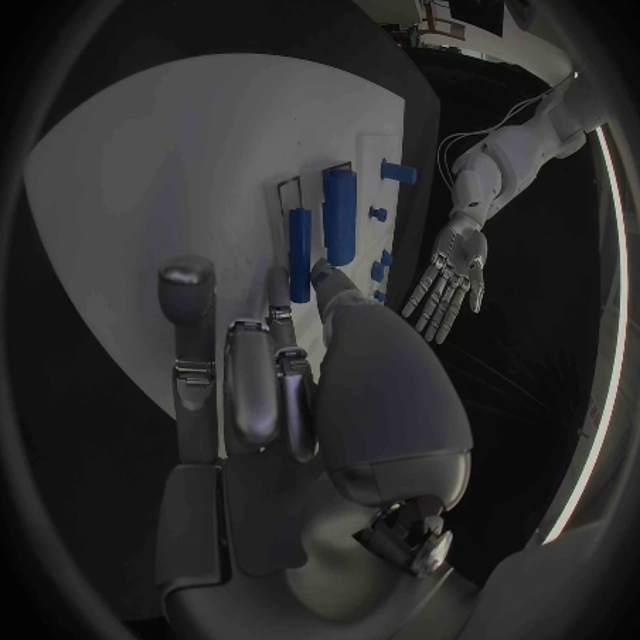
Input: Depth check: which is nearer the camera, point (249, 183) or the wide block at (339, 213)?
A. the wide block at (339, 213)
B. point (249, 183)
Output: B. point (249, 183)
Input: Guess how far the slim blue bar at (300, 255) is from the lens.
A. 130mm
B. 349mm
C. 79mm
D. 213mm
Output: A. 130mm
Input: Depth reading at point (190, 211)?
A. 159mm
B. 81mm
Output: B. 81mm
